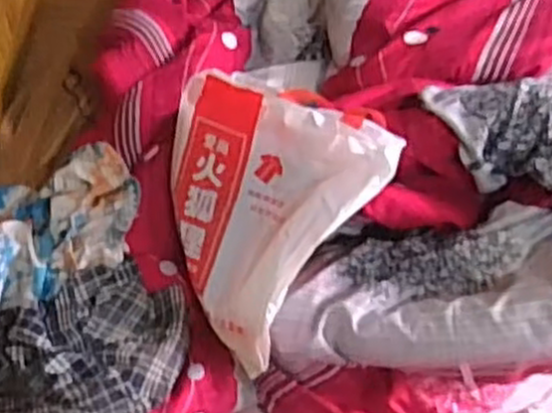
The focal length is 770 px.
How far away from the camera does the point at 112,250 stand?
109.2cm

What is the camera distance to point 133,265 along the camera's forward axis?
110.1cm

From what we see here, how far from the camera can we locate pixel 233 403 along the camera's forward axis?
3.596 ft

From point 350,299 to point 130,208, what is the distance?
343mm

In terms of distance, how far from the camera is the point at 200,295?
110.5cm

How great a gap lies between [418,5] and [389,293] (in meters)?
0.471

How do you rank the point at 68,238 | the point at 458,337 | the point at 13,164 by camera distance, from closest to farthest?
the point at 458,337 → the point at 68,238 → the point at 13,164

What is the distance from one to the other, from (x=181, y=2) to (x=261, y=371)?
0.658m

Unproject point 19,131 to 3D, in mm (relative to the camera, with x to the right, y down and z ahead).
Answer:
(-450, -131, 1299)

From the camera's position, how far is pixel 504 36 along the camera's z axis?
1.189 m

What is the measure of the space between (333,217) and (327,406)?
28.0 centimetres

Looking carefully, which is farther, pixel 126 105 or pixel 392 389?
pixel 126 105

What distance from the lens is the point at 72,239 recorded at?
111.1 centimetres

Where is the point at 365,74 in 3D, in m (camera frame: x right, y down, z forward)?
(0.129, -0.196, 1.167)

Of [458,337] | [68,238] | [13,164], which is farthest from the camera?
[13,164]

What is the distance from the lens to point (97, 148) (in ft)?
3.826

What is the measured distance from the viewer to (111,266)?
1089 millimetres

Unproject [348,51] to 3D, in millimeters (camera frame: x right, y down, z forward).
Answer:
(113, -249, 1251)

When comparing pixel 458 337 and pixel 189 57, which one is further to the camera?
pixel 189 57

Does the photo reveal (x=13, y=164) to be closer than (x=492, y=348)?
No

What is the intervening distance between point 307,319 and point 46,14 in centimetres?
75.7

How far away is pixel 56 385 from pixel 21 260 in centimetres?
21.3

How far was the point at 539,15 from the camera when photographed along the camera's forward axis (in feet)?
4.026
